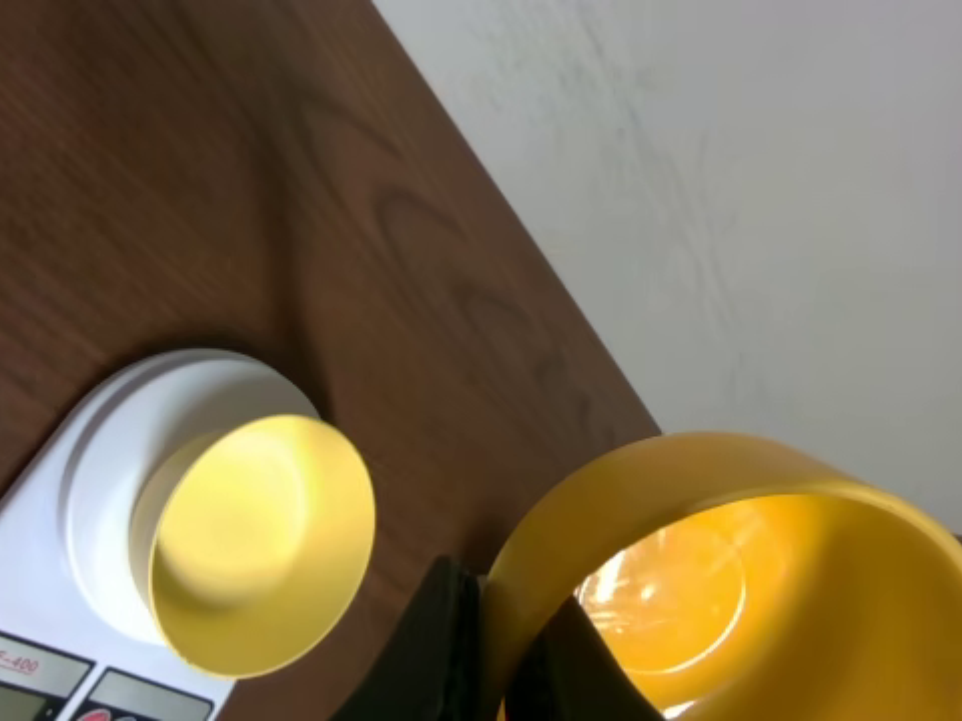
Determine the physical width of the pale yellow bowl at x=251, y=531. Give it in centimeters. Answer in JSON. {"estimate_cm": 11.7}
how far away is the pale yellow bowl at x=251, y=531 from the camera in this shot
Give it in centimeters. Answer in JSON. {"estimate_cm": 33.5}
The white scale — depth (centimeters)? Answer in JSON. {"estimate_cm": 27.2}
